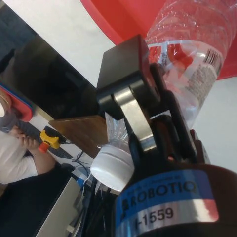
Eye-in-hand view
<question>Find the depth of point (4, 135).
A: 2.28 meters
B: 3.28 meters
C: 1.58 meters</question>
<answer>C: 1.58 meters</answer>
<question>Compared with point (0, 68), is point (29, 24) farther from the camera?
A: No
B: Yes</question>
<answer>A: No</answer>
<question>For point (4, 164) and point (20, 106), which is farther from the camera?
A: point (20, 106)
B: point (4, 164)</question>
<answer>B: point (4, 164)</answer>
<question>What distance is there between point (29, 24) and point (0, 68)?
A: 0.63 meters
B: 1.12 meters
C: 0.20 meters
D: 0.35 meters</question>
<answer>B: 1.12 meters</answer>
<question>I'd like to know the distance between point (4, 135) and point (4, 164).
A: 0.15 meters
B: 0.10 meters
C: 0.24 meters</question>
<answer>A: 0.15 meters</answer>
